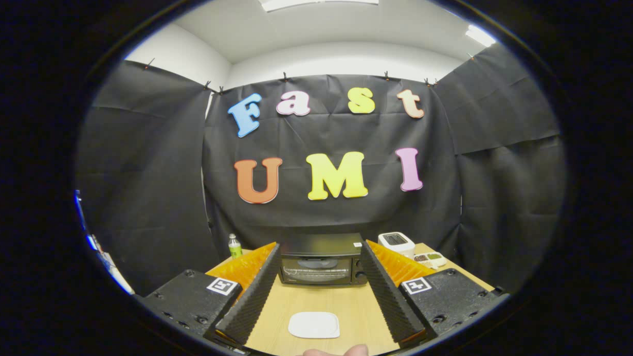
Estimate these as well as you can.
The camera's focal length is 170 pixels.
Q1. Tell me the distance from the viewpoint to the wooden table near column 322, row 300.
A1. About 42.9 centimeters.

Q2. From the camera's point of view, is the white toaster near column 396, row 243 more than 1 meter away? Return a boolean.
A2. False

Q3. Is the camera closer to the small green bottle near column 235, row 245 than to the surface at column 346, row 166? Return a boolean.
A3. True

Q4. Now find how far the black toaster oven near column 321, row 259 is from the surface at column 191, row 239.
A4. About 82.4 centimeters.

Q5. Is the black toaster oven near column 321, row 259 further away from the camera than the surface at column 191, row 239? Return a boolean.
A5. False

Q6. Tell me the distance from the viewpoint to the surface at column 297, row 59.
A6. About 149.5 centimeters.

